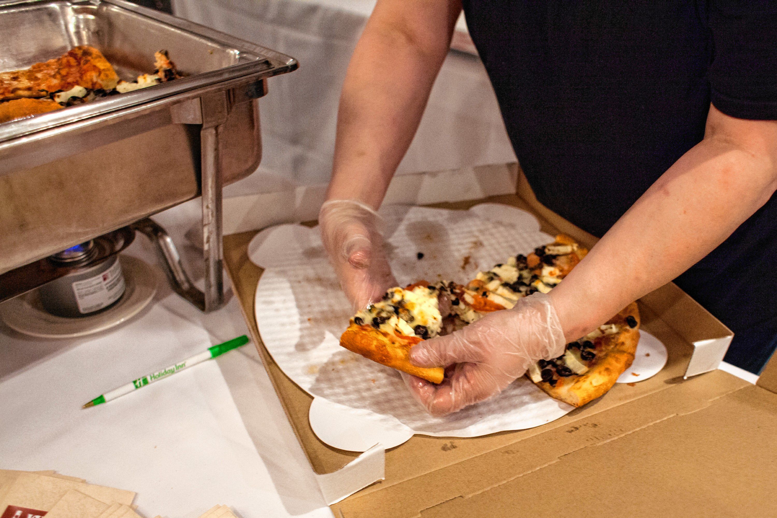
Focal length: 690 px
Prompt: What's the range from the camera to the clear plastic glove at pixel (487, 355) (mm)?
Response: 567 mm.

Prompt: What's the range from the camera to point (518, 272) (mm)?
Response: 726 mm.

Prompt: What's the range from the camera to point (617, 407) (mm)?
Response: 609 mm.

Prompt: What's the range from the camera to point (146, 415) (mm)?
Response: 608 mm.

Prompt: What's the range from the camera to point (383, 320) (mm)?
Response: 624 mm.

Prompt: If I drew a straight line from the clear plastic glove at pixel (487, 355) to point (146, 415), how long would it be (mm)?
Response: 301 mm.

